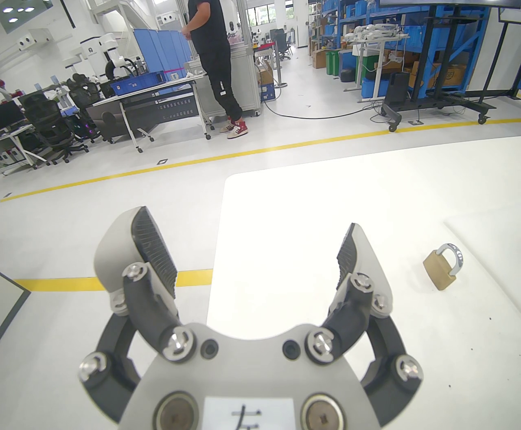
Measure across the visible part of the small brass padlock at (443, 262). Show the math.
Real span ≈ 4.3 cm
Opposite edges: (436, 250), (455, 280)
Span in pixels = sqrt((455 - 436)^2 + (280 - 250)^2) = 36 px
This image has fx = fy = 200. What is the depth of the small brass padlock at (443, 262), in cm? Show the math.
Depth = focal length * real span / span in pixels = 200 * 4.3 / 36 = 23.9 cm
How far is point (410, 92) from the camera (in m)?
2.219
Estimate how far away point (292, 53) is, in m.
6.199
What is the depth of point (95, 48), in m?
2.467
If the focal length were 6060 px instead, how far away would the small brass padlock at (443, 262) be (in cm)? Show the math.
Depth = focal length * real span / span in pixels = 6060 * 4.3 / 36 = 723.8 cm
